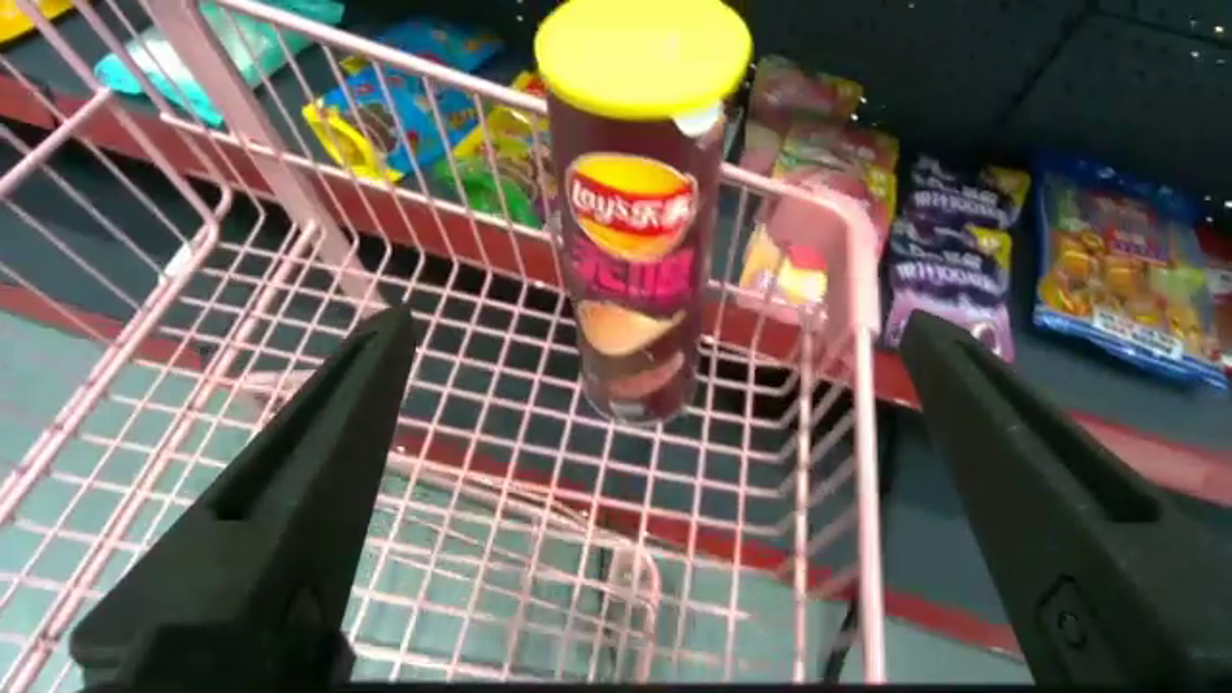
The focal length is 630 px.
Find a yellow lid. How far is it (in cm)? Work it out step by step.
Location: (643, 58)
Edge pixels: (538, 59), (749, 59)
Apparent size = 749 - 538 = 211 px
True size ≈ 6.9 cm
Distance from the camera = focal length · true size / apparent size = 630 · 6.9 / 211 = 20.6 cm
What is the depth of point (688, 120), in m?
0.201
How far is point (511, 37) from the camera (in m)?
0.691
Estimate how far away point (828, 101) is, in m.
0.661
